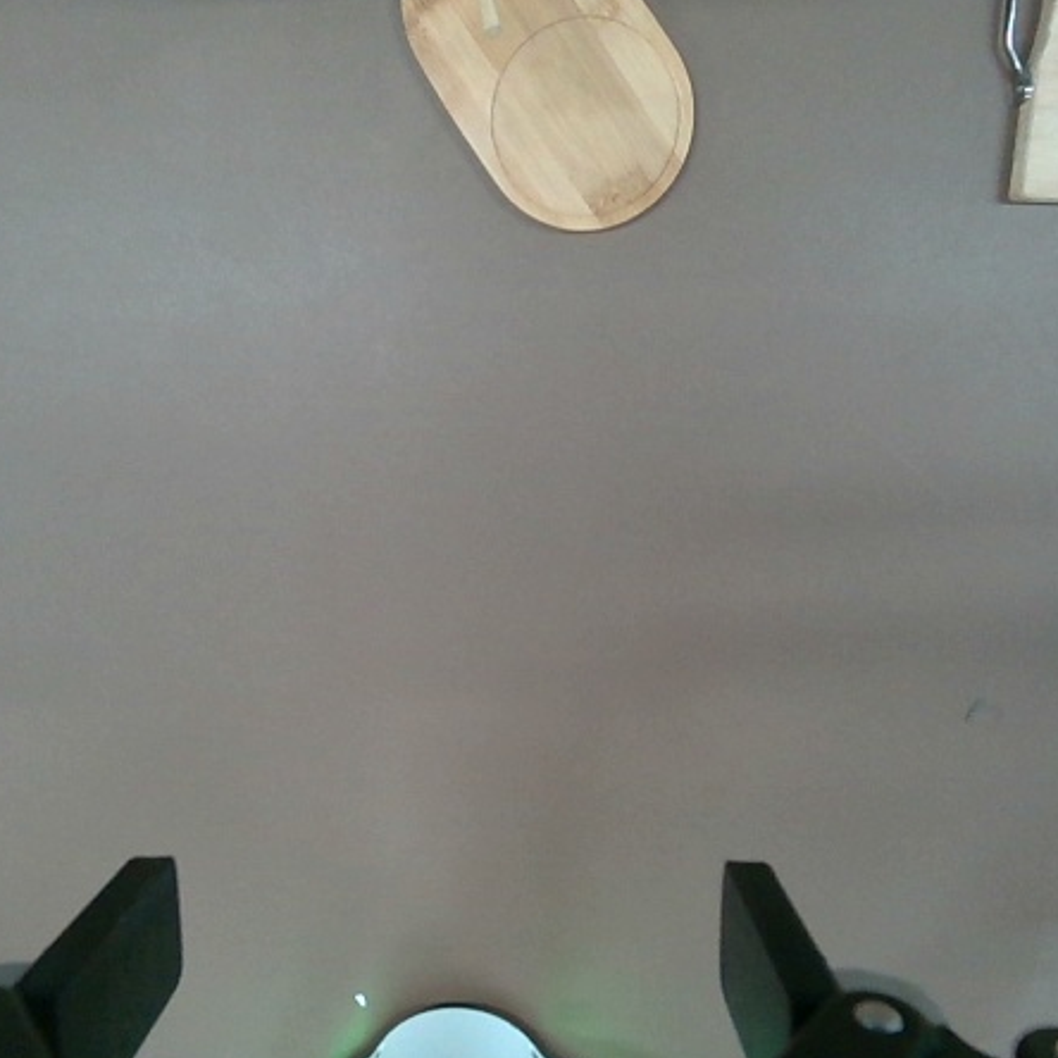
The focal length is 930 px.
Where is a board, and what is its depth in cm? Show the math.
Position in the image: (561, 79)
Endpoints: (446, 107), (692, 107)
Size in the image = 692 − 446 = 246 px
True size ≈ 15.6 cm
Distance = focal length × true size ÷ size in the image = 930 × 15.6 ÷ 246 = 59.0 cm
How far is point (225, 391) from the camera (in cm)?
63.6
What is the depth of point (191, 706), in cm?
68.6
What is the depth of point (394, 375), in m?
0.63
